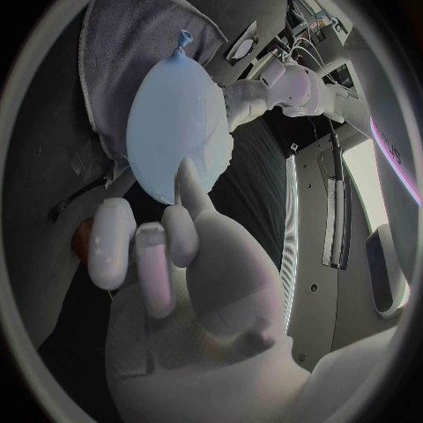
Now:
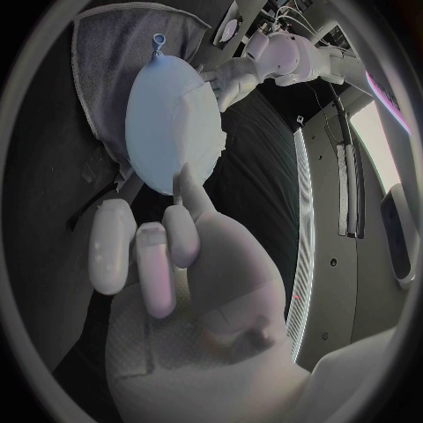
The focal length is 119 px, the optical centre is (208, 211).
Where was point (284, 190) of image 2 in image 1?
[271, 213]
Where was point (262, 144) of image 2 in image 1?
[255, 164]
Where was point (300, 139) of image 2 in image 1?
[292, 166]
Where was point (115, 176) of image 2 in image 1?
[106, 172]
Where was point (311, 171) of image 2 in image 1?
[299, 198]
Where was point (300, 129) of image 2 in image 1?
[293, 156]
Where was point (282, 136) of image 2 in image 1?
[275, 160]
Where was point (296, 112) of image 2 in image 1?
[291, 139]
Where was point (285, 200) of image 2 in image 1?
[272, 222]
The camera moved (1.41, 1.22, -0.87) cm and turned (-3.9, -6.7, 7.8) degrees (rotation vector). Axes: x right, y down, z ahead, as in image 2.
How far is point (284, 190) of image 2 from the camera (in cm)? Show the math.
Match in image 1: (271, 213)
Lens distortion: too large to triangulate
Estimated depth ~ 130.8 cm
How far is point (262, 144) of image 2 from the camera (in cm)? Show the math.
Match in image 1: (255, 164)
Lens distortion: too large to triangulate
Estimated depth ~ 128.9 cm
